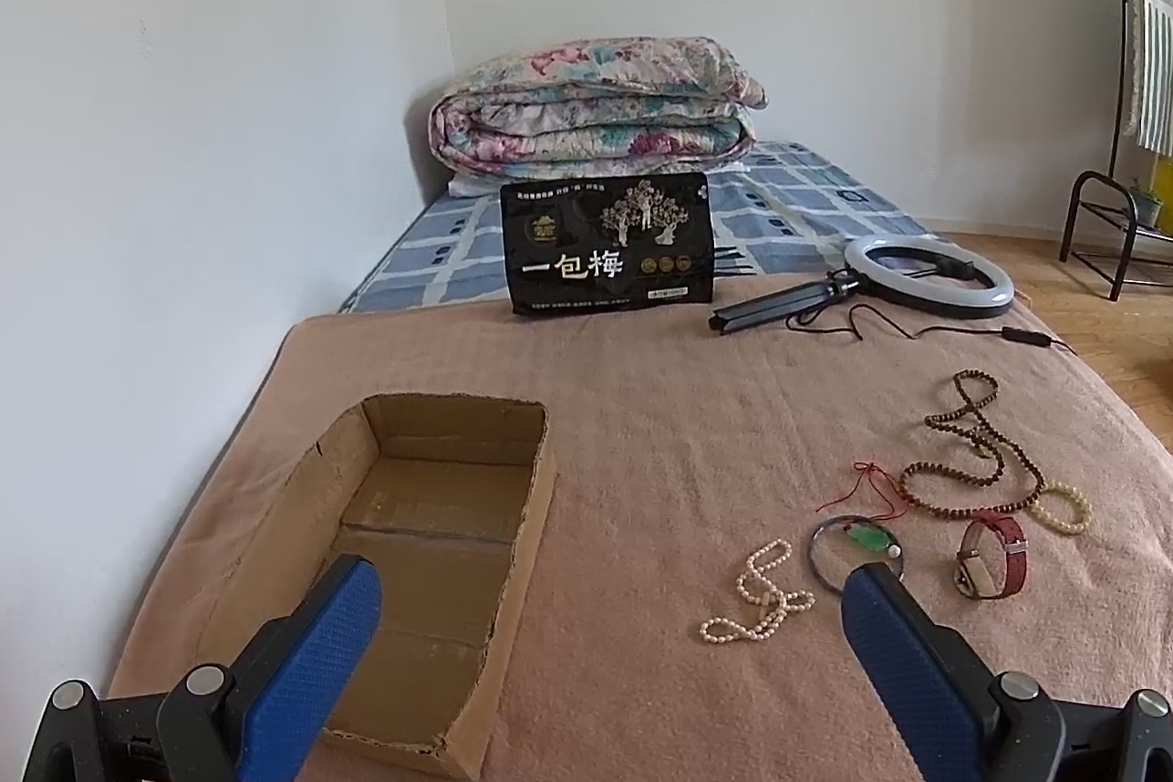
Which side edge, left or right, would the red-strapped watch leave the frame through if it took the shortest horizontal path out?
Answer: right
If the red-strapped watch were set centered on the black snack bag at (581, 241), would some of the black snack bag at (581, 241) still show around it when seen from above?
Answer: yes
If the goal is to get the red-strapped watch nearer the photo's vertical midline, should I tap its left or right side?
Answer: right
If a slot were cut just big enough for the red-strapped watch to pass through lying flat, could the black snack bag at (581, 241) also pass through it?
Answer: no
